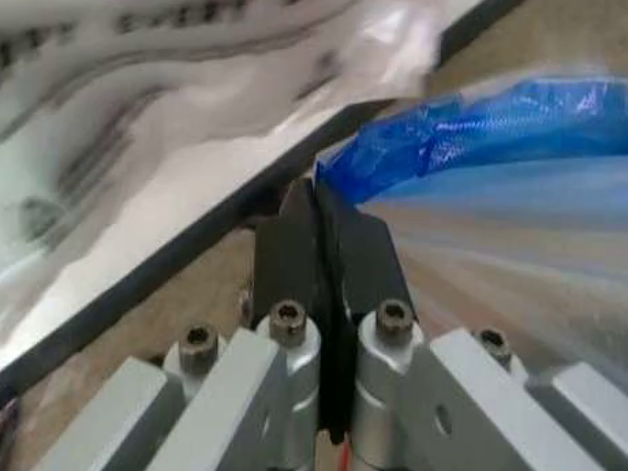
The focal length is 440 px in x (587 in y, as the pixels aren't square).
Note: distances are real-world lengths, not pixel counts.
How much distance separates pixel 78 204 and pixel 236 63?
110mm

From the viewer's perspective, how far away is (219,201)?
444mm

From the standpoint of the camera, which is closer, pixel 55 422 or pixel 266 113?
pixel 266 113

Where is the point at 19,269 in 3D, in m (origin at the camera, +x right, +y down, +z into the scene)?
(-0.163, 0.014, 0.232)

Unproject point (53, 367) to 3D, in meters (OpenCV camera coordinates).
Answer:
(-0.264, 0.101, 0.432)

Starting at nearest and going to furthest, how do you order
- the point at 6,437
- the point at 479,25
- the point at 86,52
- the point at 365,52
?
the point at 86,52 < the point at 365,52 < the point at 6,437 < the point at 479,25

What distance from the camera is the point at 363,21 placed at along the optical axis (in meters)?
0.26

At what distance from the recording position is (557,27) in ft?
1.99

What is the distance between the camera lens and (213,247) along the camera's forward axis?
0.49m

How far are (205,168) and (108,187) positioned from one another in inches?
4.82

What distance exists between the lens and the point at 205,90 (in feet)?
0.82

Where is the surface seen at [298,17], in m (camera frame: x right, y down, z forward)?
(-0.008, -0.086, 0.229)

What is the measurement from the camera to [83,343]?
43.8cm

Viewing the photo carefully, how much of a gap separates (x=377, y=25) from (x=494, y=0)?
360mm

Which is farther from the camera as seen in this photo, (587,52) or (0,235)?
(587,52)

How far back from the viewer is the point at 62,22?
0.18 m

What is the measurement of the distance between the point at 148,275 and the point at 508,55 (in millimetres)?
491

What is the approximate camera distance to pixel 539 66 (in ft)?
1.93

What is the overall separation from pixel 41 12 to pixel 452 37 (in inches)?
18.93

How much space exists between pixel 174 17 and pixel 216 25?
0.070 ft

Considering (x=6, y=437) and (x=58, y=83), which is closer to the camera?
(x=58, y=83)

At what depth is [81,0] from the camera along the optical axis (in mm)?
179

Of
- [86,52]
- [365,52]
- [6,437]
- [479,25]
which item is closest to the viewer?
[86,52]
